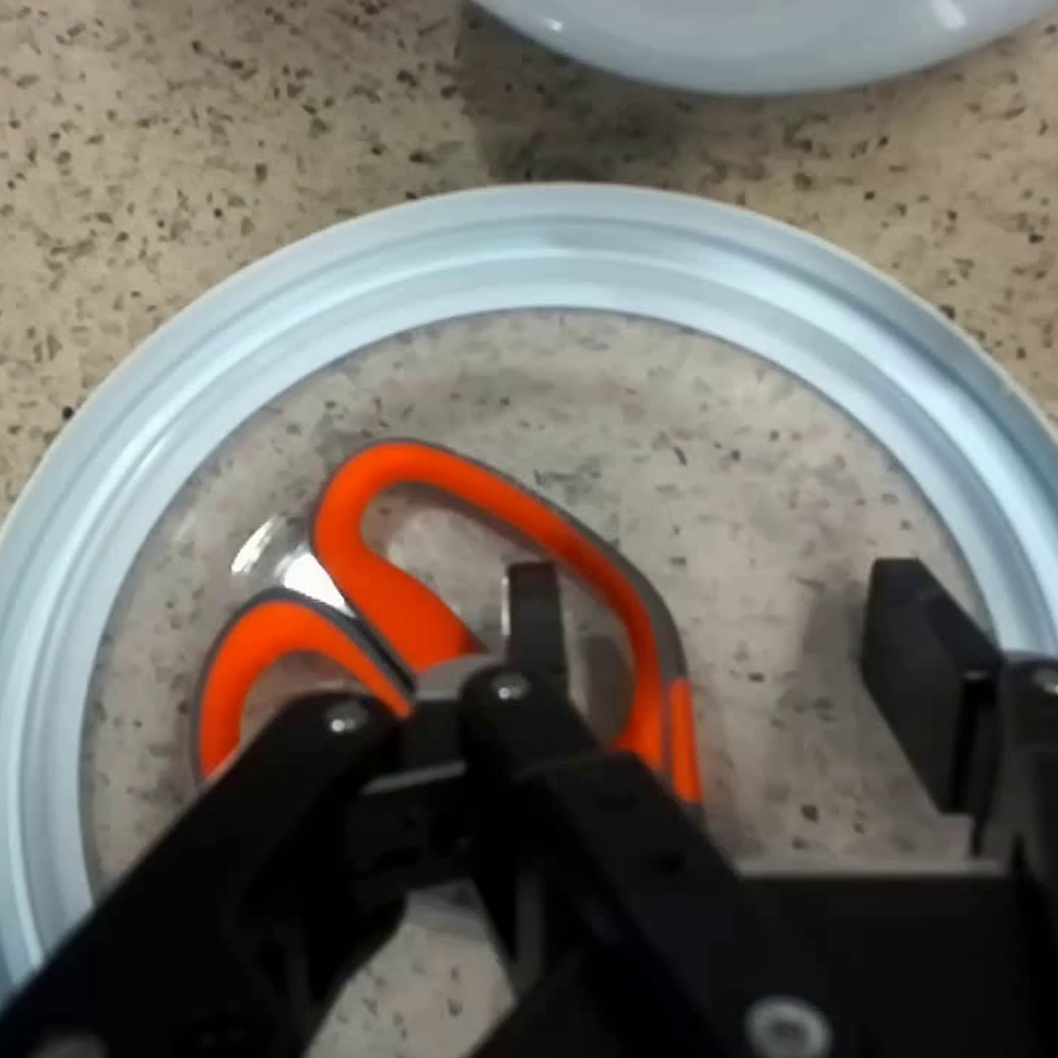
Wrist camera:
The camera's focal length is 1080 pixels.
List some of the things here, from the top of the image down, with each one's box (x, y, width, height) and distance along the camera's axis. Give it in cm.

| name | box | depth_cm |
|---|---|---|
| clear plastic lid | [84, 310, 893, 745] | 18.5 |
| orange scissors | [197, 439, 504, 366] | 18.1 |

